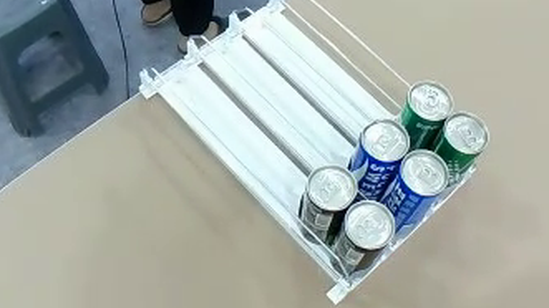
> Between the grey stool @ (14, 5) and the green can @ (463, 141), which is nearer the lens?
green can
